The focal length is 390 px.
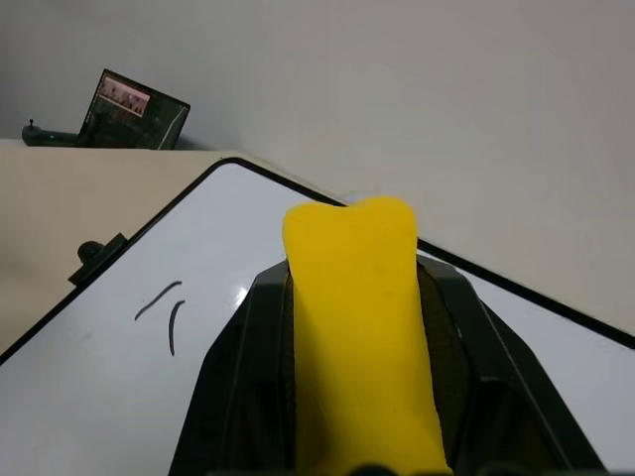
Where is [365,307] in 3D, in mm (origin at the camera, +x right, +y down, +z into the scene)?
(12, 16, 88)

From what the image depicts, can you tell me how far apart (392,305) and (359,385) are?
19 mm

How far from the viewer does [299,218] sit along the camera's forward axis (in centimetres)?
9.6

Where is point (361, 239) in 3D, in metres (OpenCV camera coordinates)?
(0.012, 0.000, 0.093)

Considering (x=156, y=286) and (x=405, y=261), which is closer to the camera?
(x=405, y=261)

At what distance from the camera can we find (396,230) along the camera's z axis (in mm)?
94

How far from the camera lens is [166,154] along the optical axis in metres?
0.825

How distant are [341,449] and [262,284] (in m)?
0.038

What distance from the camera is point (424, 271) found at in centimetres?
9.2

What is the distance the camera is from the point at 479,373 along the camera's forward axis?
0.205 feet

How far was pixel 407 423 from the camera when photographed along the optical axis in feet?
0.258

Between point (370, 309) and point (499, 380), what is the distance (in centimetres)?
3.2

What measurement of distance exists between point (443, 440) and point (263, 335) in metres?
0.040

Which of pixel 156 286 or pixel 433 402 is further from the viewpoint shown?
pixel 156 286

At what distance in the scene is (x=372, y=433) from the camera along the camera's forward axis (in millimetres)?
79

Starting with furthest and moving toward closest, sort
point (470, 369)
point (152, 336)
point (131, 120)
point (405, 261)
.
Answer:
1. point (131, 120)
2. point (152, 336)
3. point (405, 261)
4. point (470, 369)

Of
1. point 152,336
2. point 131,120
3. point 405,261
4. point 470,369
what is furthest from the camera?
point 131,120

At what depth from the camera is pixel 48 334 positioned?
0.167 meters

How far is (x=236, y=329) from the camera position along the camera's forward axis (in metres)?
0.073

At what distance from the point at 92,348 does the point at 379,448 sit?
0.135 metres

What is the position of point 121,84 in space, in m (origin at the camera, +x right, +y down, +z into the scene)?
(-0.388, -0.311, 0.788)

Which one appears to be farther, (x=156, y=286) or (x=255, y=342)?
(x=156, y=286)

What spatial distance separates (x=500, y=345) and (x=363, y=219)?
0.135ft
